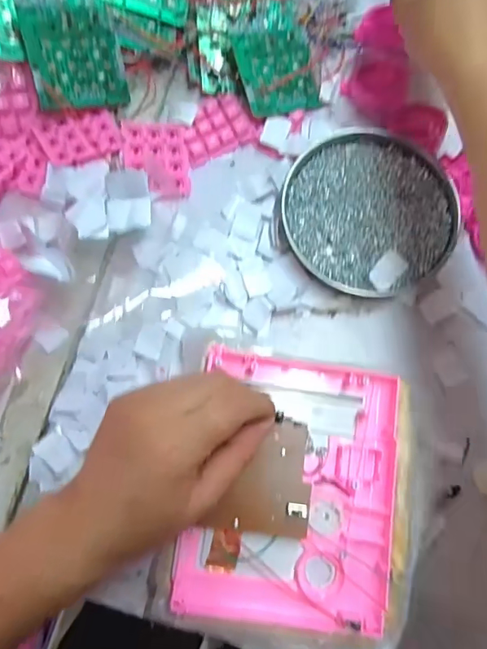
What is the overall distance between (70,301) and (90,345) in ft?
0.118

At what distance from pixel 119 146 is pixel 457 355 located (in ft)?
1.026

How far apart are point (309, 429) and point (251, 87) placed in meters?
0.271

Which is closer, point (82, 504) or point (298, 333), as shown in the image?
point (82, 504)

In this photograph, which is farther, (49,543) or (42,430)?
(42,430)

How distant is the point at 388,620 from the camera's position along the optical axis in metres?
0.293

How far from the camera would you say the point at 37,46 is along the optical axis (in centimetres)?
34.8

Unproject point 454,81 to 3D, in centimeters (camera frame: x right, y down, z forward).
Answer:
(12.5, -14.3, 28.2)

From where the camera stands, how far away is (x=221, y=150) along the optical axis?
0.397 m

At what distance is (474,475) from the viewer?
352mm

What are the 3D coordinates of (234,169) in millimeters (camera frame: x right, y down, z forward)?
(-7, -129, 398)

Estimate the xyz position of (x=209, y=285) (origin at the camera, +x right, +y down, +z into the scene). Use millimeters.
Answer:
(-26, -30, 373)

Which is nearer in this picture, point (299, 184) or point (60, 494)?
point (60, 494)

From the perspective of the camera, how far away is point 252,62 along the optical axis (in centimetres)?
38.5

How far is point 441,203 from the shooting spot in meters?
0.380

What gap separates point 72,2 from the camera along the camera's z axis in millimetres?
357

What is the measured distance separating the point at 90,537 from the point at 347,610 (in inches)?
6.59

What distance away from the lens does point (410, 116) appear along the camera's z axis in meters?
0.389

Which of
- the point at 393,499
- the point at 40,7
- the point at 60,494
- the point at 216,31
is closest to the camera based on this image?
the point at 60,494

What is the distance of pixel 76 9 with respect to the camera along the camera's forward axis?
1.172 feet

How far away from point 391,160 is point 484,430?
0.224m

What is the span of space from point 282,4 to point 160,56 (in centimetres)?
11.2

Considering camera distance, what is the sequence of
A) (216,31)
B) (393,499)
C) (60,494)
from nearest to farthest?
(60,494), (393,499), (216,31)
